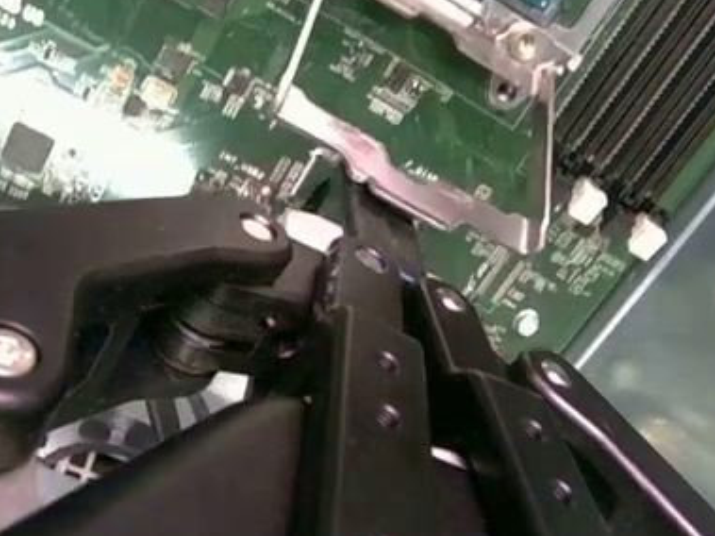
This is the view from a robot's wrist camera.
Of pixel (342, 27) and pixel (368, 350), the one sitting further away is pixel (342, 27).
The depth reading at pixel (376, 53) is 18.7 centimeters.
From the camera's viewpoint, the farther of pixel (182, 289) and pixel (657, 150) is pixel (657, 150).
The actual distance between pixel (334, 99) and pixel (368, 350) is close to 11.0 centimeters.
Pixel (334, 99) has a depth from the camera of 19.1 centimeters.
